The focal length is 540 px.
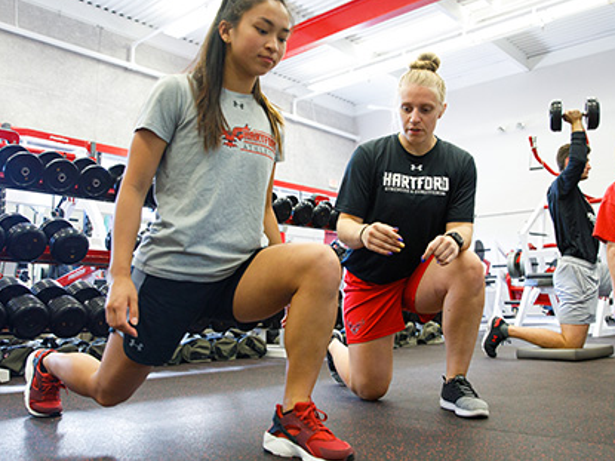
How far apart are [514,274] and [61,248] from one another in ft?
11.5

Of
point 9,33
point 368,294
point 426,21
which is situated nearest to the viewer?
point 368,294

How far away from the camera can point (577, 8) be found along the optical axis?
6311mm

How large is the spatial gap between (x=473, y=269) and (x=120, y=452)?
111cm

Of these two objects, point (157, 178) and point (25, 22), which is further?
point (25, 22)

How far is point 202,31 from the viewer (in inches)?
306

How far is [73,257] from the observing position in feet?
10.0

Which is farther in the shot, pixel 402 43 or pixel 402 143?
pixel 402 43

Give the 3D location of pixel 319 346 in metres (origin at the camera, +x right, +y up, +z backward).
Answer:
(0.03, -0.27, -1.24)

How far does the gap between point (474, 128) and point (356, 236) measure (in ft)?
27.4

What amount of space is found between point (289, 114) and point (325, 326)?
8.37 m

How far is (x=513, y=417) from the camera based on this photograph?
5.41 ft

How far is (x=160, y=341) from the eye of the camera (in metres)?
1.18

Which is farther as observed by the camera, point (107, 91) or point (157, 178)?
point (107, 91)

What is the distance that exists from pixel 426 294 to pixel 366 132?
9.21 meters

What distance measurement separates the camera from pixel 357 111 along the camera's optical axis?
10864 mm

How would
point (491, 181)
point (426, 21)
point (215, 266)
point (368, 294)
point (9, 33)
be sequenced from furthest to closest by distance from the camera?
point (491, 181) > point (426, 21) > point (9, 33) > point (368, 294) > point (215, 266)

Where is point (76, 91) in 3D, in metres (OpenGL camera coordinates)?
(-2.96, 1.79, -6.89)

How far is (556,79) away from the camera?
27.8 ft

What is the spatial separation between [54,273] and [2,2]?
3.65 meters

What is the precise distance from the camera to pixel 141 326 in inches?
46.2

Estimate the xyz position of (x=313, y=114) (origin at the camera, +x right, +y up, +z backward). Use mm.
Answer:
(113, 2156, -10009)

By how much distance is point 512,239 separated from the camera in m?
8.60
